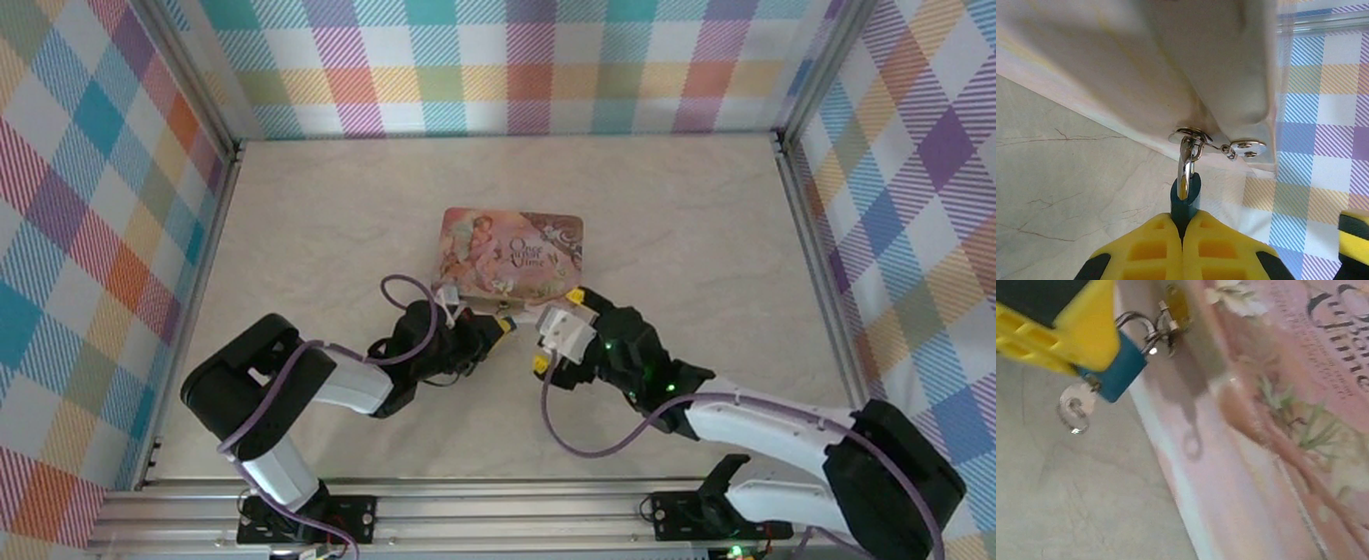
Q1. Follow the gripper's pointing line: does it get within 1 in of the pink illustrated tin at [1305, 366]?
A1. no

Q2. what sideways move puts the gripper in line with the silvery key at [1074, 407]? Roughly is fine.
A2. The left/right displacement of the silvery key at [1074, 407] relative to the tool tip is 2 in left.

Q3. Along the gripper's axis, how far is the silvery key at [1074, 407] ahead of the jaws? Roughly is fine.
A3. The remaining forward travel before the fingers are even with the silvery key at [1074, 407] is 3 in.

